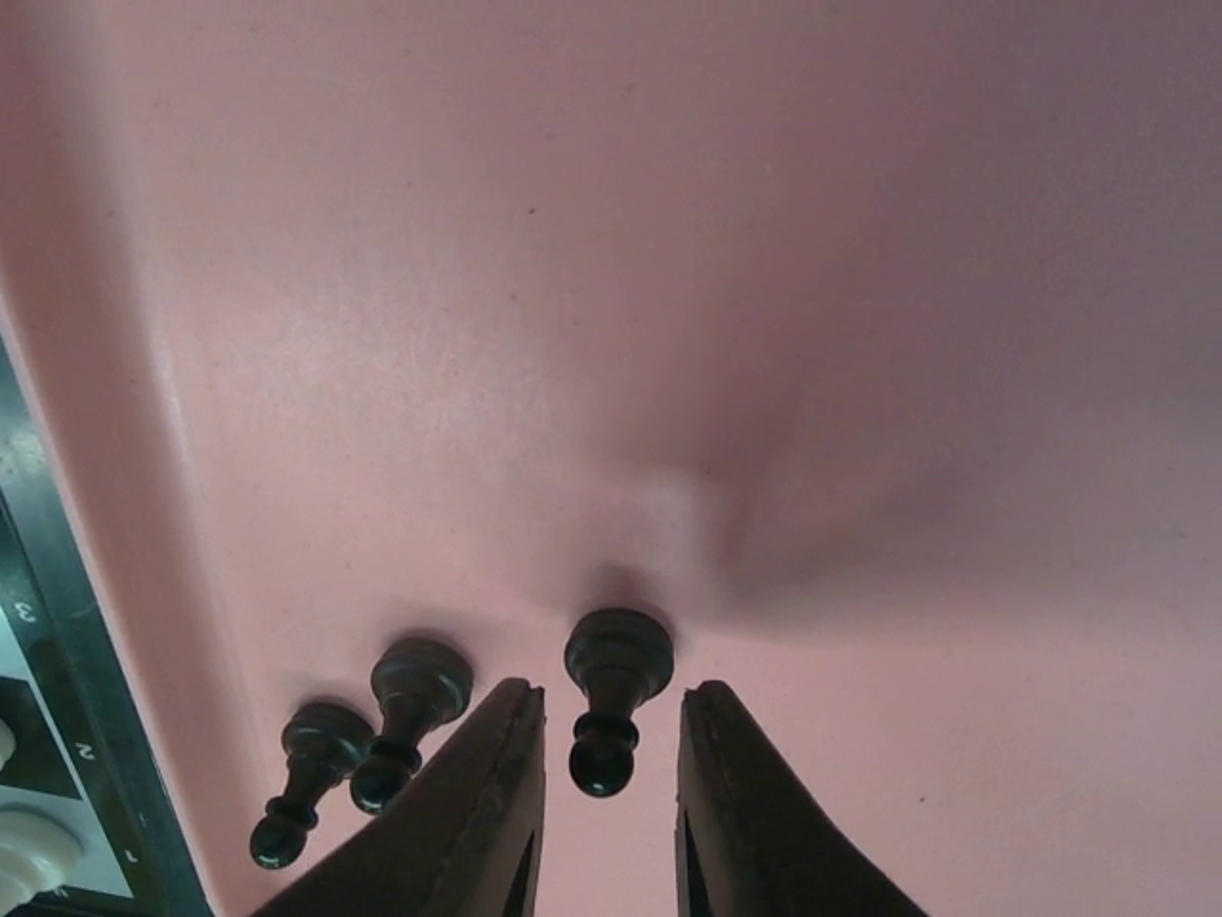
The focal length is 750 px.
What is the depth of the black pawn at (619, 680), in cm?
9.6
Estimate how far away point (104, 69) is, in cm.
7.4
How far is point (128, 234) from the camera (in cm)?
8.3
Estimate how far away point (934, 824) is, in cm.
12.2
